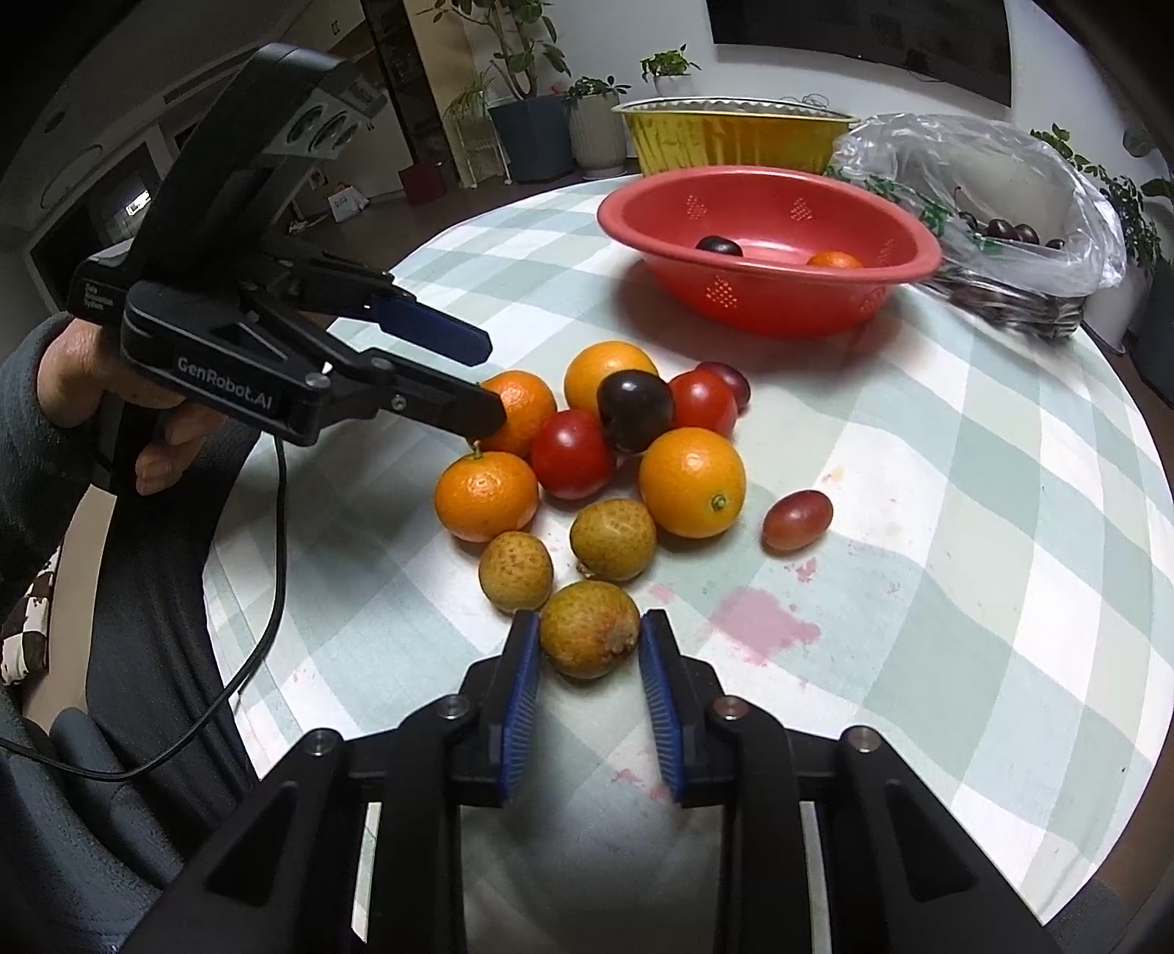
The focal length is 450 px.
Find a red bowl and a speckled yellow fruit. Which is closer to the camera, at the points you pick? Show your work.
Red bowl: pixel (784, 216), depth ≈ 25.1 cm
Speckled yellow fruit: pixel (515, 571), depth ≈ 13.4 cm
Comparison: 13.4 < 25.1
Closer to the camera: speckled yellow fruit
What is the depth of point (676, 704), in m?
0.079
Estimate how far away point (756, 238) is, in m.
0.264
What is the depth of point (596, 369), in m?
0.163
